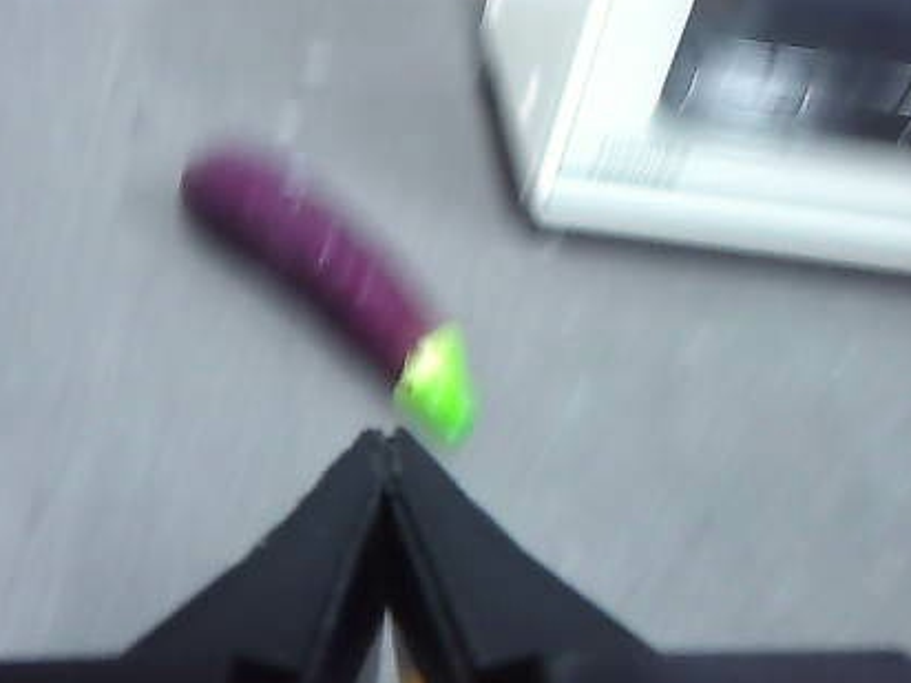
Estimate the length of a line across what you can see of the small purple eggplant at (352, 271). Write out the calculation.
Real size ≈ 3.5 cm
Edges: (316, 312), (377, 245)
Size in pixels = √((377 − 316)² + (312 − 245)²) = 91 px
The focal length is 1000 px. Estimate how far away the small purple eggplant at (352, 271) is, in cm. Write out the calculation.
Depth = focal length × real size ÷ size in pixels = 1000 × 3.5 ÷ 91 = 38.5 cm
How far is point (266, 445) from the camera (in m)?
0.34
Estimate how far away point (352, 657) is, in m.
0.10
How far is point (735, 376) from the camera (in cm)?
41.4
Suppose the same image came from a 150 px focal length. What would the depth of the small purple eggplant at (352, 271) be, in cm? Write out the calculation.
Depth = focal length × real size ÷ size in pixels = 150 × 3.5 ÷ 91 = 5.8 cm
